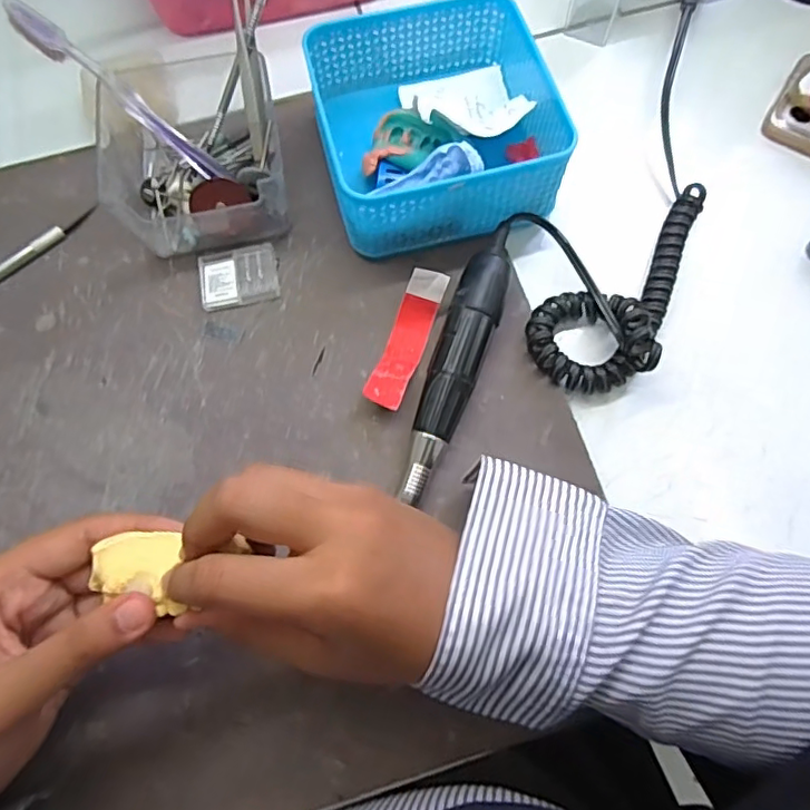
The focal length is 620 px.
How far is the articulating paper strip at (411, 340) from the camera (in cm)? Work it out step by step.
Opposite edges: (435, 271), (377, 406)
Real span ≈ 8.0 cm
Span in the image = sqrt((435 - 377)^2 + (406 - 271)^2) = 147 px
Distance = focal length * real span / span in the image = 620 * 8.0 / 147 = 33.7 cm
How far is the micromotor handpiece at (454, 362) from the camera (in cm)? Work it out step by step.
Opposite edges: (507, 221), (407, 503)
Real span ≈ 16.1 cm
Span in the image = sqrt((507 - 407)^2 + (503 - 221)^2) = 299 px
Distance = focal length * real span / span in the image = 620 * 16.1 / 299 = 33.4 cm
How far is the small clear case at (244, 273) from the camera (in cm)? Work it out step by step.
Opposite edges: (199, 285), (278, 269)
Real span ≈ 4.7 cm
Span in the image = sqrt((278 - 199)^2 + (285 - 269)^2) = 81 px
Distance = focal length * real span / span in the image = 620 * 4.7 / 81 = 36.0 cm
